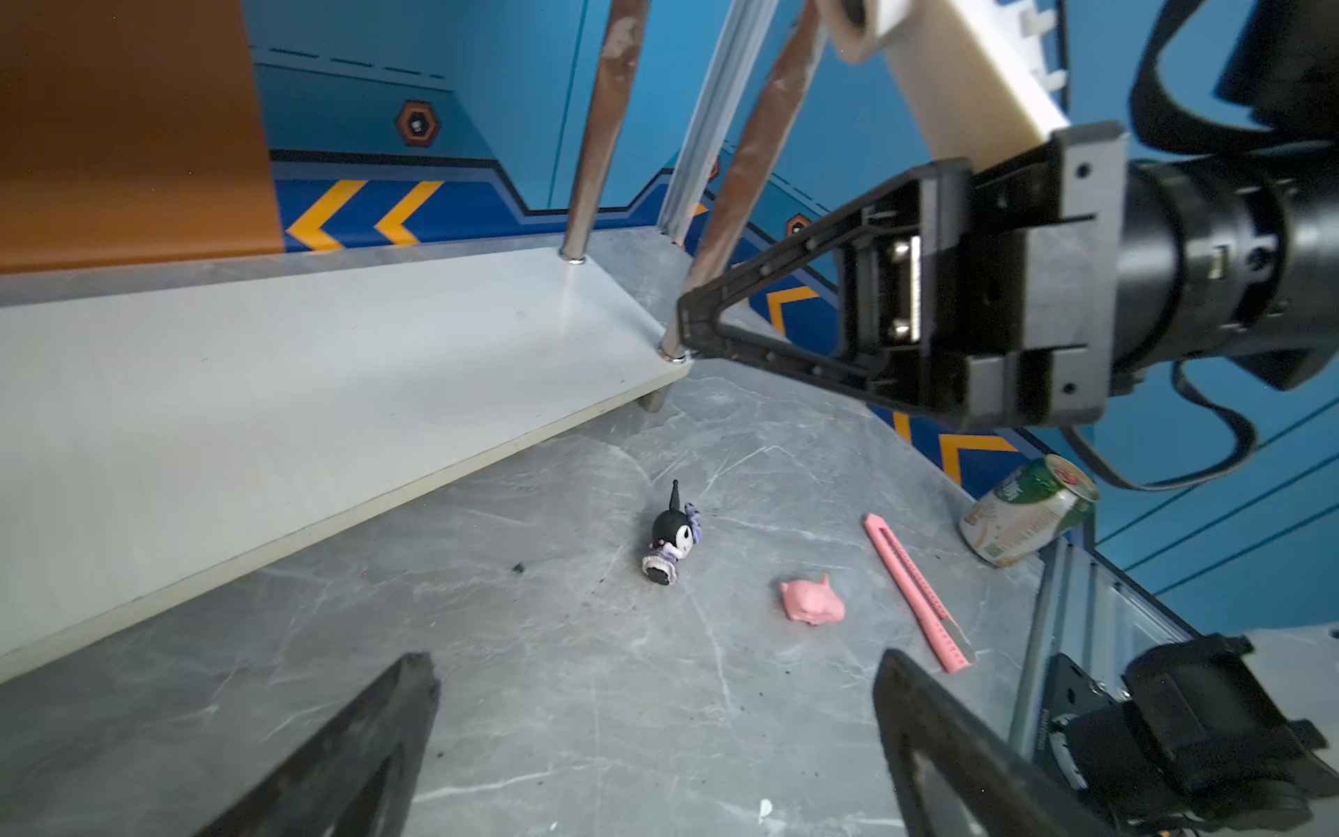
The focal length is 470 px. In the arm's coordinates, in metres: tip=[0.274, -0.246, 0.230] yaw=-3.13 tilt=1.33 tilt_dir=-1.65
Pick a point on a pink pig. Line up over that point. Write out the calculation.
Pink pig: at (811, 602)
Where the gripper would land: below the image
Gap right in the image ≈ 0.204 m
Gap up in the image ≈ 0.143 m
Image right, in the arm's axes = (cos(yaw), sin(yaw)) = (cos(-3.13), sin(-3.13)) = (-1.000, -0.012)
Image up, in the arm's axes = (-sin(yaw), cos(yaw)) = (0.012, -1.000)
Move = gap right × image right + gap up × image up = 0.204 × (-1.000, -0.012) + 0.143 × (0.012, -1.000) = (-0.202, -0.145) m
Goal = tip + move = (0.274, -0.246) + (-0.202, -0.145) = (0.072, -0.391) m
Distance to move = √((-0.202)² + (-0.145)²) = 0.249 m
Lined up before moving (within 0.02 m)? 0.249 ≥ 0.02, so no
